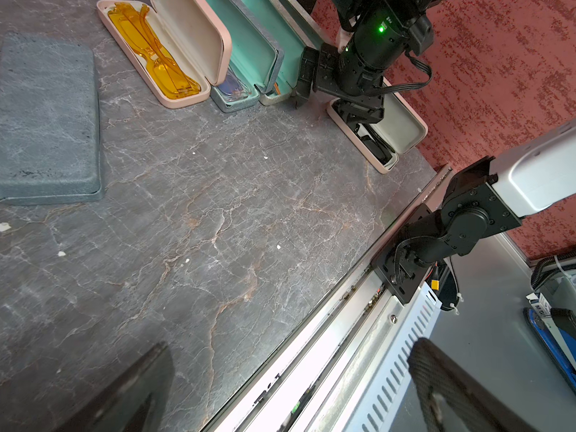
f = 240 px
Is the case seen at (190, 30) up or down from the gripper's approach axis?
Up
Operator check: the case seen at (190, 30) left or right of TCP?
Left
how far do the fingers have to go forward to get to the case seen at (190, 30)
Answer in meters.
0.330 meters
